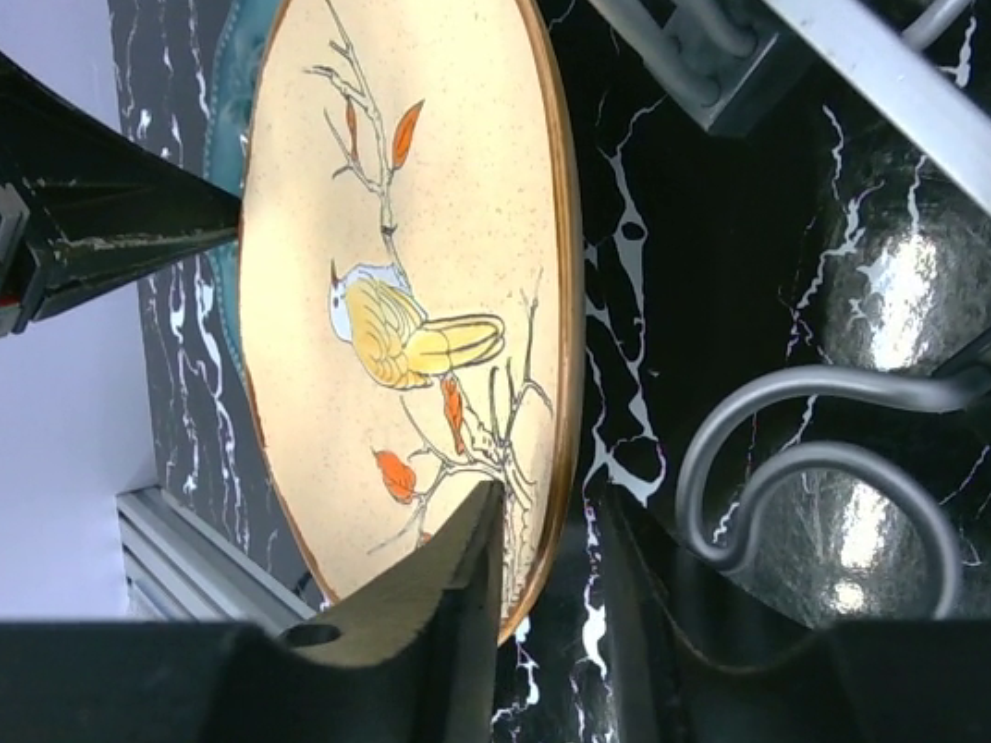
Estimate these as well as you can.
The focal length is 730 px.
Prompt: If I push the teal plate at (233, 113) from its left side, will it move away from the centre or toward the centre of the photo?
a: away from the centre b: toward the centre
Response: b

Prompt: Of the left or right border of the picture, which does the teal plate at (233, 113) sit nearer to?
a: right b: left
Response: b

